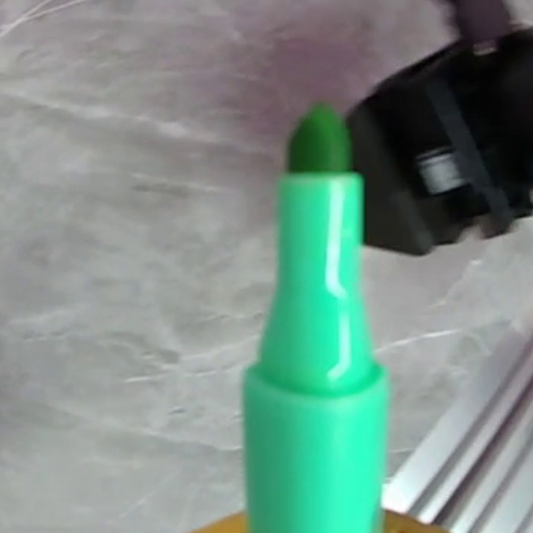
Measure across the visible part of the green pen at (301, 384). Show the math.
Physical size ≈ 1.4 cm
Edges: (244, 384), (386, 384)
Size in the image = 386 − 244 = 142 px
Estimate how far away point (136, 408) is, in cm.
24.6
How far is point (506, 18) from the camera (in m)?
0.217
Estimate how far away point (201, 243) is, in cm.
28.8
